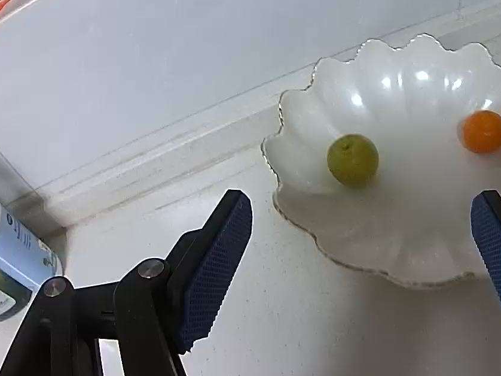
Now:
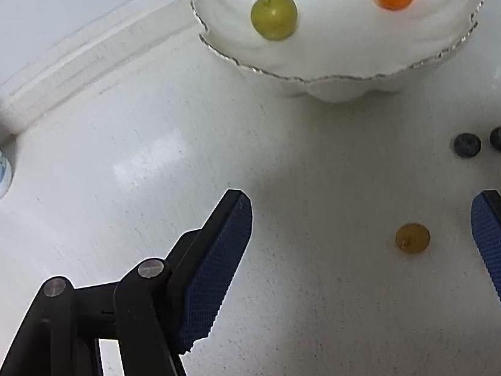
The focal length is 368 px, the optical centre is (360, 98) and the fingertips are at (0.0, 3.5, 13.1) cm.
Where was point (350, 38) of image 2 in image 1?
[433, 191]
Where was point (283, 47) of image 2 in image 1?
[361, 198]
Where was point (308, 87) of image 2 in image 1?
[387, 266]
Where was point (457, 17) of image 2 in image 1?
out of view
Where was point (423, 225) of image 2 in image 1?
out of view
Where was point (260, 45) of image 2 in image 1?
[336, 194]
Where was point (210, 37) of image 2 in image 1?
[285, 197]
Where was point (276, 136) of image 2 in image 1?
[350, 304]
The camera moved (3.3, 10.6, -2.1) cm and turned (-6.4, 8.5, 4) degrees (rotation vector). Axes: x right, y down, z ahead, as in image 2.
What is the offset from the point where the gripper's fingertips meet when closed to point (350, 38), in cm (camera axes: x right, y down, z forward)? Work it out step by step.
Same point in image 1: (433, 191)
Lens distortion: small
Without the rotation = (433, 191) rotated by (6.4, -8.5, -4) degrees = (381, 144)
Shift in y = 144 - 38 = 106 px
Pixels from centre = 144 - 98 = 46 px
Depth = (focal length × move down - pixels from centre × move ahead) / shift = (368 × 10.6 - 46 × (-2.1)) / 106 = (3900.8 - (-96.6)) / 106 = 3997.4 / 106 = 37.7 cm
Right of the camera = (x - centre x) × depth / focal length = (350 - 360) × 37.7 / 368 = -1.0 cm
Down from the camera = (y - centre y) × depth / focal length = (38 - 98) × 37.7 / 368 = -6.1 cm
From the fingertips = (right, down, depth) - fingertips = (-1.0, -6.1, 37.7) - (0.0, 3.5, 13.1) = (-1.0, -9.6, 24.6) cm
Would the fingertips close on that exact spot? no
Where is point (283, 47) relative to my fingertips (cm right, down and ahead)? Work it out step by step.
Same point in image 1: (361, 198)
Lens distortion: small
Without the rotation = (361, 198) rotated by (6.4, -8.5, -4) degrees = (312, 157)
Shift in y = 157 - 47 = 110 px
Pixels from centre = 157 - 98 = 59 px
Depth = (focal length × move down - pixels from centre × move ahead) / shift = (368 × 10.6 - 59 × (-2.1)) / 110 = (3900.8 - (-123.9)) / 110 = 4024.7 / 110 = 36.6 cm
Right of the camera ≈ -7.8 cm
Down from the camera ≈ -5.2 cm
From the fingertips = (right, down, depth) - fingertips = (-7.8, -5.2, 36.6) - (0.0, 3.5, 13.1) = (-7.8, -8.7, 23.5) cm
Would the fingertips close on that exact spot? no
